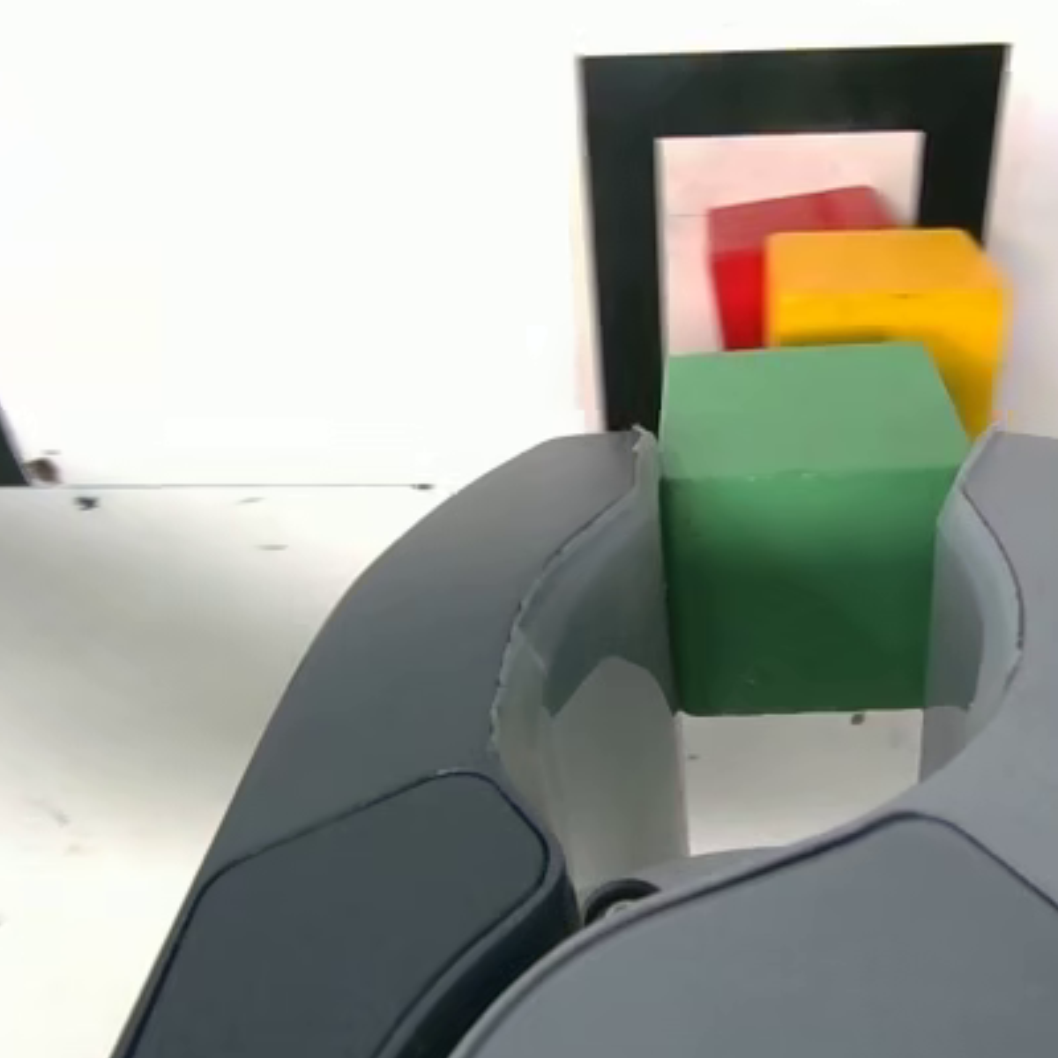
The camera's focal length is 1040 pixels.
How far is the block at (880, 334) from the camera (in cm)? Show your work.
Real size ≈ 4.1 cm
Opposite edges: (768, 334), (1003, 334)
Apparent size = 1003 - 768 = 235 px
Distance from the camera = focal length · real size / apparent size = 1040 · 4.1 / 235 = 18.1 cm
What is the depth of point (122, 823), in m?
0.38
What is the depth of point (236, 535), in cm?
30.7
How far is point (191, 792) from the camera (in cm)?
36.5
